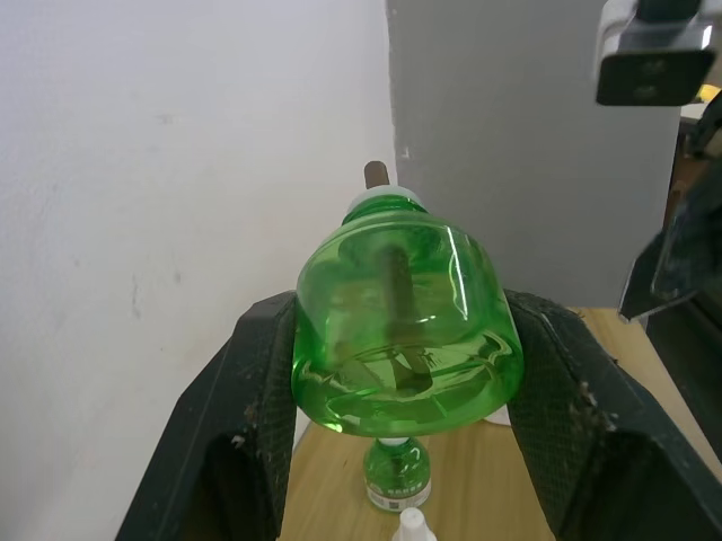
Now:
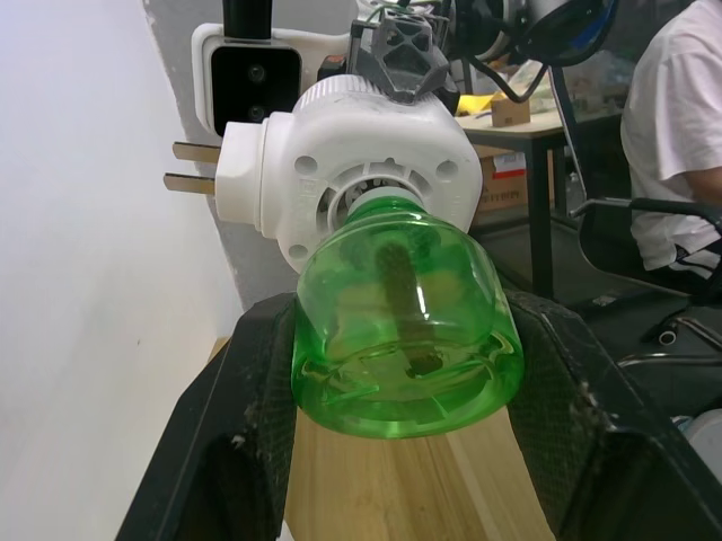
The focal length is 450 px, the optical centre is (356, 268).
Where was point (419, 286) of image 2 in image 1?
moved
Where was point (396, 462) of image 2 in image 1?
hidden
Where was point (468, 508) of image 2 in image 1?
out of view
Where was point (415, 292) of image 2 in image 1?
moved
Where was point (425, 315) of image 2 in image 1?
moved
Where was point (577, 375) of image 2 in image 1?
on the gripper
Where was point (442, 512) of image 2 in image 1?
out of view
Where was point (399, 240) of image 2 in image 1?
moved
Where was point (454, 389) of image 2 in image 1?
on the gripper
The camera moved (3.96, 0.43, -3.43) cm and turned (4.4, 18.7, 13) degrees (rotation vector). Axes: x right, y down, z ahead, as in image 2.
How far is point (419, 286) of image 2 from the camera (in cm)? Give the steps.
In image 1: it moved, so can't triangulate
Depth by eye ≈ 7.8 cm
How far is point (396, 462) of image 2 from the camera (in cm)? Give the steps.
In image 1: hidden, so can't triangulate
Depth by eye ≈ 31.9 cm
